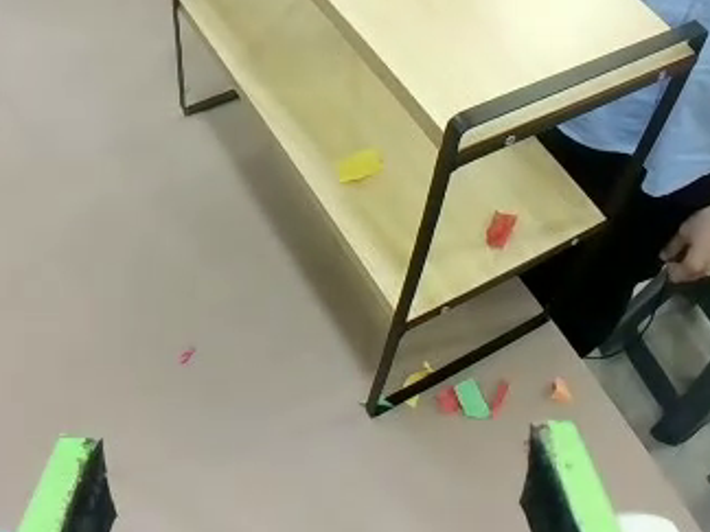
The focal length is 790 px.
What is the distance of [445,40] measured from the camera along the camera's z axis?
44.2 cm

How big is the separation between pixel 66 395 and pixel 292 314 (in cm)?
21.7

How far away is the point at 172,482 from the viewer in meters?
0.625

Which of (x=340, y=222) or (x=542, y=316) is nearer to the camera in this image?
(x=340, y=222)

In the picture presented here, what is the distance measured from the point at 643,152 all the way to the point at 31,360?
21.24 inches

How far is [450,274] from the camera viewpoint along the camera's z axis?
0.570 meters

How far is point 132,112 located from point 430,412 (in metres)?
0.455

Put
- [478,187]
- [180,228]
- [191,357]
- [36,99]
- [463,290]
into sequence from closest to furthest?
1. [463,290]
2. [478,187]
3. [191,357]
4. [180,228]
5. [36,99]

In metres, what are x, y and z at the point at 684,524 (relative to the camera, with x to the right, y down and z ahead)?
(0.300, 0.234, 0.648)

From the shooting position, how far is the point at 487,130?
0.401 m

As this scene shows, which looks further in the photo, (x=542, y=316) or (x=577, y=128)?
(x=577, y=128)

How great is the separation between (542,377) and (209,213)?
35.9 cm

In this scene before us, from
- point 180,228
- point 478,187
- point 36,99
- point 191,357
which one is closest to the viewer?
point 478,187

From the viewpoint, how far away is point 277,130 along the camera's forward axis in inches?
24.75

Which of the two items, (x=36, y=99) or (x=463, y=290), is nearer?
(x=463, y=290)

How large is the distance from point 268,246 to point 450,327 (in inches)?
7.49

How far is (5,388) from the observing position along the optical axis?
64.9 centimetres

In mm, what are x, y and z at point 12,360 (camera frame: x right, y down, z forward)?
(-307, 89, 664)

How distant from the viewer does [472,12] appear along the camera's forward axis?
46.0cm

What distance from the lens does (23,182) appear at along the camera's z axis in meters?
0.769

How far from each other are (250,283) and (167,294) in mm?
79

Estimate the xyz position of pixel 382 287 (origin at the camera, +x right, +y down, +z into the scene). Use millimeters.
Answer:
(20, 16, 560)

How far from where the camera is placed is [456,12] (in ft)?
1.499
